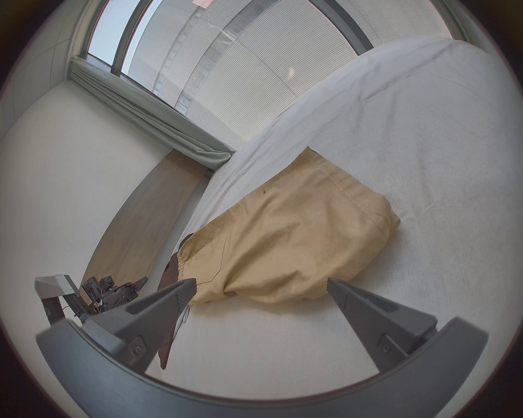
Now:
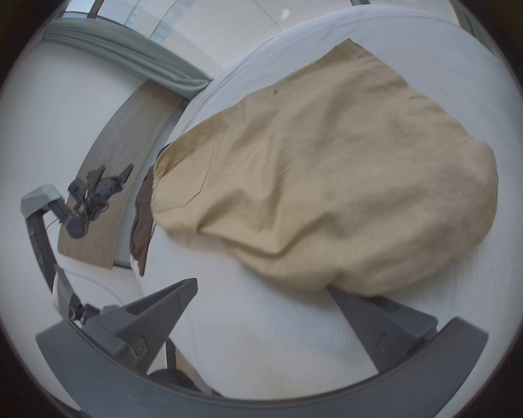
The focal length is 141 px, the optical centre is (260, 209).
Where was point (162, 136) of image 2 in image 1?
[187, 208]
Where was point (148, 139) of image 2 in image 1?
[173, 211]
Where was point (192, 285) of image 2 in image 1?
on the gripper
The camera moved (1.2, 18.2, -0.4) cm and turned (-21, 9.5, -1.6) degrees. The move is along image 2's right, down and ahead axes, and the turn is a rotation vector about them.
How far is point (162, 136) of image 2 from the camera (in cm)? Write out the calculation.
Same point in image 1: (187, 208)
Lens distortion: too large to triangulate
Depth ≈ 89.5 cm
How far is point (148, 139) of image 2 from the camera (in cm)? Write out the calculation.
Same point in image 1: (173, 211)
Lens distortion: too large to triangulate
Depth ≈ 80.4 cm
